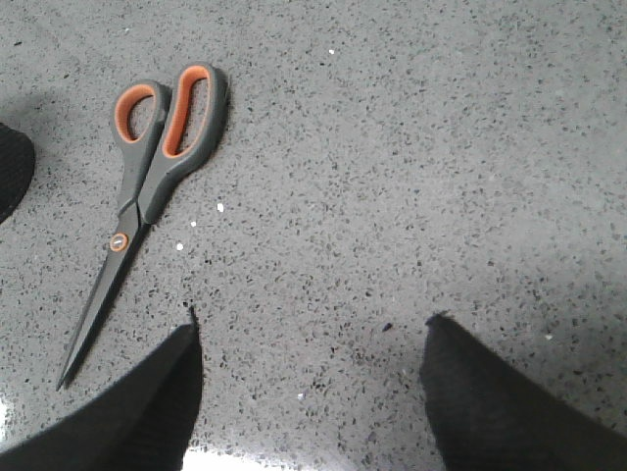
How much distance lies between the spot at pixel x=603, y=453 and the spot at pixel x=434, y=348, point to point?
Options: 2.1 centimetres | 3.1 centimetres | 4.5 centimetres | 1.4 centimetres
4.5 centimetres
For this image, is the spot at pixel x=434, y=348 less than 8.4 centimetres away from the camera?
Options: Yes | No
No
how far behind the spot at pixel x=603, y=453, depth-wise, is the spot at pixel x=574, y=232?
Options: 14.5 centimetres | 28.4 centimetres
14.5 centimetres
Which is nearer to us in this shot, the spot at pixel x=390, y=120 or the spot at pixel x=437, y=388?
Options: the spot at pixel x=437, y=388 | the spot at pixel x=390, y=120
the spot at pixel x=437, y=388
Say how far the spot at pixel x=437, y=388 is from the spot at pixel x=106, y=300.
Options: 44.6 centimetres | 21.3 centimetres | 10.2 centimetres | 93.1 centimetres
21.3 centimetres
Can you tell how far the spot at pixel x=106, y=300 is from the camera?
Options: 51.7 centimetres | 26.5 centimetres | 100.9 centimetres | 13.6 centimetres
26.5 centimetres
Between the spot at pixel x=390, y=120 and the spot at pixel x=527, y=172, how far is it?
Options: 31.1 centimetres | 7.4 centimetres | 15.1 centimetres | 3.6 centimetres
7.4 centimetres
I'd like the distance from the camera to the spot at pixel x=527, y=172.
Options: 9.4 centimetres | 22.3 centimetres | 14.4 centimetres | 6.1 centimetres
22.3 centimetres
